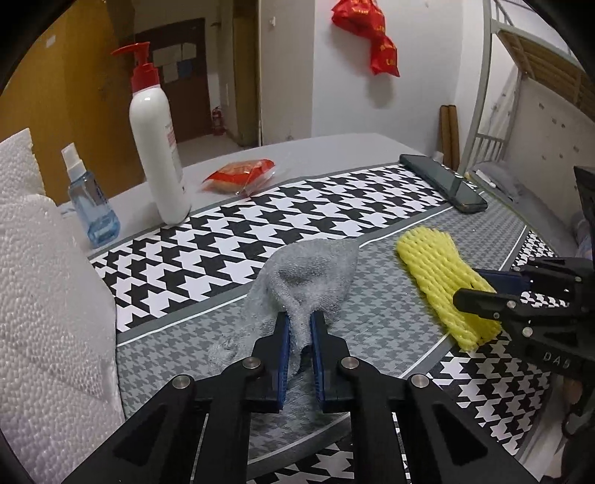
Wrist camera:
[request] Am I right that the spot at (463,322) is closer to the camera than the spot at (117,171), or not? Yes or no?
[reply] yes
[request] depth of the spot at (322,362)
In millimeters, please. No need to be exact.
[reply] 81 mm
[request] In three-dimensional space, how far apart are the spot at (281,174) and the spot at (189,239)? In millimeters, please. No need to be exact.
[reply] 153 mm
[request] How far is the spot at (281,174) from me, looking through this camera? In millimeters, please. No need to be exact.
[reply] 291 mm
